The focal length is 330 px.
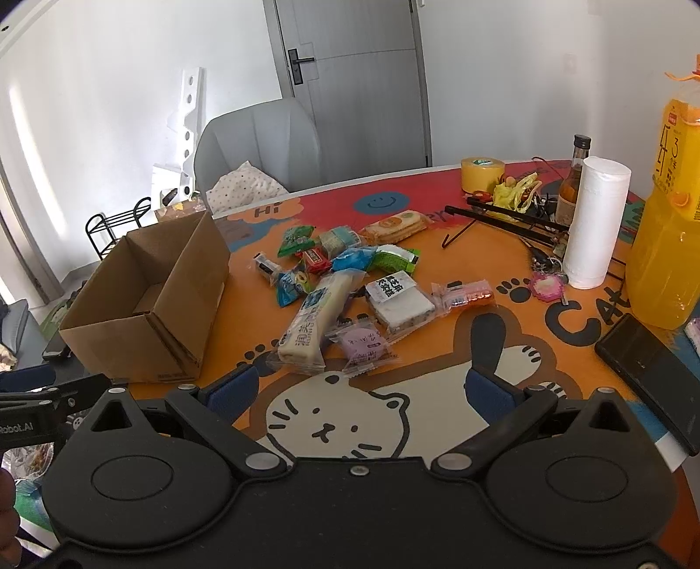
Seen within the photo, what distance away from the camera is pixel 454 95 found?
54.73 inches

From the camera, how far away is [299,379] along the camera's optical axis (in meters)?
0.296

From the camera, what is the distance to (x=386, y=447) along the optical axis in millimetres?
234

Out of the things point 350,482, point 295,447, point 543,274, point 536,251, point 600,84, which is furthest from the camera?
point 600,84

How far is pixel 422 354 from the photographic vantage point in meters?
0.298

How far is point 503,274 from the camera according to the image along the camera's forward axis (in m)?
0.367

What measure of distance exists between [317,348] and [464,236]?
0.271m

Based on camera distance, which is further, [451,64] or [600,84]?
[451,64]

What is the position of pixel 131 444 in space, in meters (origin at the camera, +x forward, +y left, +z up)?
(0.052, 0.049, -0.033)

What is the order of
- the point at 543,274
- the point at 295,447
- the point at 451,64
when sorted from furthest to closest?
1. the point at 451,64
2. the point at 543,274
3. the point at 295,447

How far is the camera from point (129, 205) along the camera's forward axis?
1.899 m

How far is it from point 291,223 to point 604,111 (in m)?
0.769

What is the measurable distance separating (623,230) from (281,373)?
552mm

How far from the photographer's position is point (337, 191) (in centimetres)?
62.4

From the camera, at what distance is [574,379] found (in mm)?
243

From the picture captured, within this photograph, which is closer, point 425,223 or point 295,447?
point 295,447

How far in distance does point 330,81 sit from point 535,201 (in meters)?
1.717

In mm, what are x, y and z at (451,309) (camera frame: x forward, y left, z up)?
(321, -93, -20)

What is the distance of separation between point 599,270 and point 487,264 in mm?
144

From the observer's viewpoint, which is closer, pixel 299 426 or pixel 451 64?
pixel 299 426

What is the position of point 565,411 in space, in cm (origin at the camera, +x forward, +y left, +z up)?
(7.3, -5.7, -3.4)

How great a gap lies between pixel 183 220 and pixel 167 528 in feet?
1.433

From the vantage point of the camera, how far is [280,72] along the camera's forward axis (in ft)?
5.226
